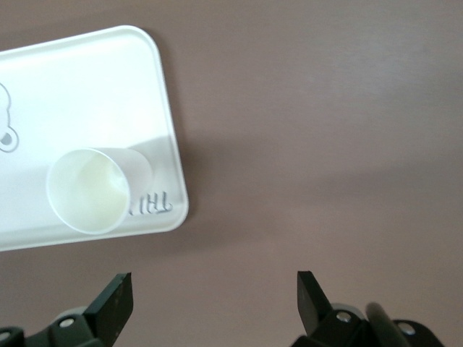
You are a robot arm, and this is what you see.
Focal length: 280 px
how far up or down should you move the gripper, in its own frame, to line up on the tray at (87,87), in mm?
138mm up
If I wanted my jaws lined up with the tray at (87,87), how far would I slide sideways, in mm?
146mm to the left
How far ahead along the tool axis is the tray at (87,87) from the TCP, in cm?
15.8cm
